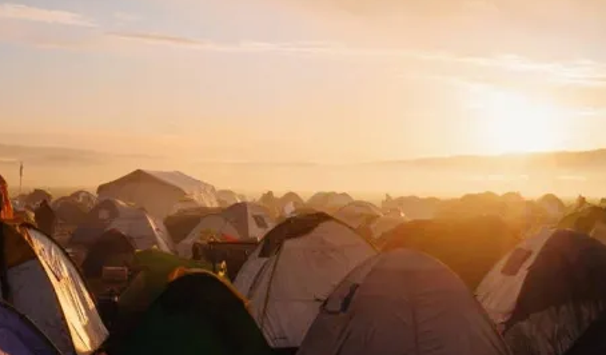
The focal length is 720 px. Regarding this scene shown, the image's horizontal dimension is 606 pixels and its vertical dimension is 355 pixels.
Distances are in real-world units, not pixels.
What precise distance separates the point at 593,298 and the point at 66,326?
870cm

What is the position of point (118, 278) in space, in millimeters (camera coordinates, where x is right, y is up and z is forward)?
(-4455, -2441, 17075)

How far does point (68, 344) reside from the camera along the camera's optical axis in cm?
1175

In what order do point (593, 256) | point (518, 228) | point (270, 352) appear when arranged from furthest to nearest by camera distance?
point (518, 228)
point (593, 256)
point (270, 352)

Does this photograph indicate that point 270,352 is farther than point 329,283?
No

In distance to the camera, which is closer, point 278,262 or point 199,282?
point 199,282

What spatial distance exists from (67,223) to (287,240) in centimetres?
3915

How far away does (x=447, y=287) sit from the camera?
430 inches

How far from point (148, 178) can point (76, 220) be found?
8418mm

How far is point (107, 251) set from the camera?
942 inches

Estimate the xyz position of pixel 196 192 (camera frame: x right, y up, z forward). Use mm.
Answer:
(-8596, -1261, 57898)

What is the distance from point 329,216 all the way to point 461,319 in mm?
4299

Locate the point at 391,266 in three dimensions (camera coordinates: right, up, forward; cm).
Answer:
(130, -133, 1106)

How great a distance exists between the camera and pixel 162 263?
1510 cm

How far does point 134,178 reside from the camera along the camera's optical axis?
186 feet

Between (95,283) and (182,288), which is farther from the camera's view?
(95,283)

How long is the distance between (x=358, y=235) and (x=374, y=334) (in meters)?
4.28

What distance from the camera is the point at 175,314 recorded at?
10388 millimetres

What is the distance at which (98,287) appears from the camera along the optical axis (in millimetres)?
20960

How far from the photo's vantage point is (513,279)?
1408cm

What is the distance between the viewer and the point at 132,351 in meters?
10.2

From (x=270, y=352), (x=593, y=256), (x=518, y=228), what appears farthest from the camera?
(x=518, y=228)

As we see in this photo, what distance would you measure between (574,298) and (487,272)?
13.0ft
